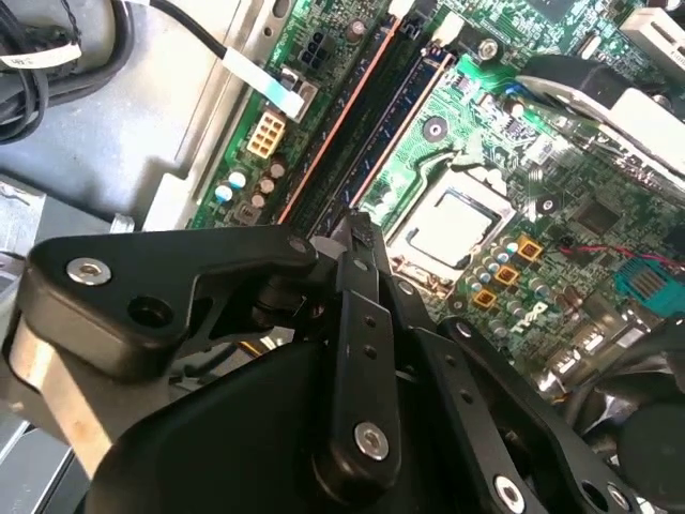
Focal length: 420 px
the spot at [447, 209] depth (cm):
21.6
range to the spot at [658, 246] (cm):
23.6
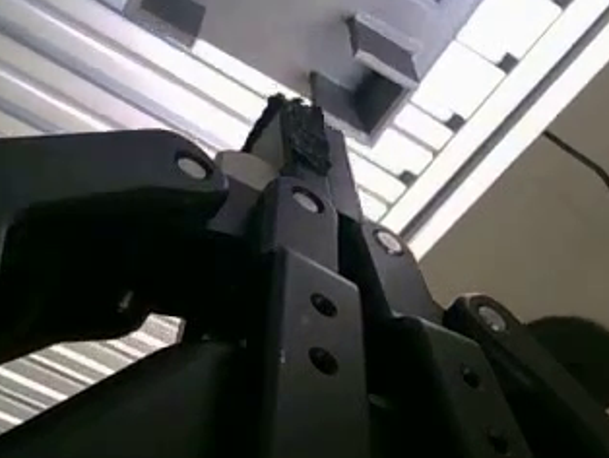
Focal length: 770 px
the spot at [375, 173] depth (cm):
40.9
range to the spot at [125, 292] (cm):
10.6
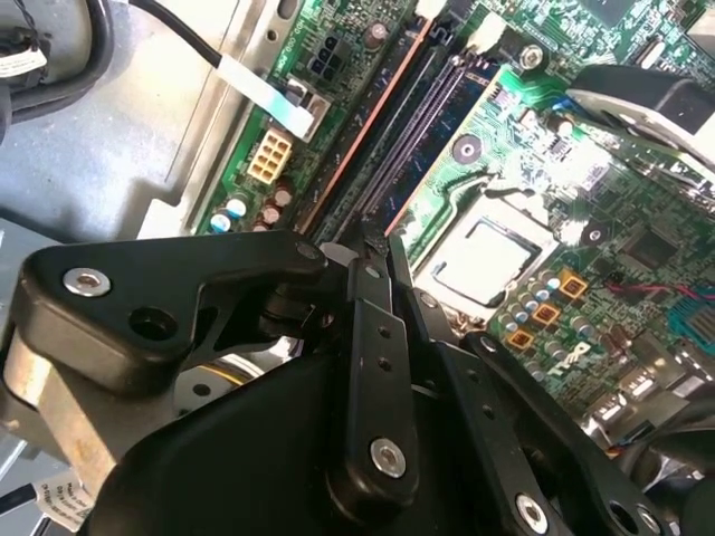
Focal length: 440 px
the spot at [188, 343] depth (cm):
7.0
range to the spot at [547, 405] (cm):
10.1
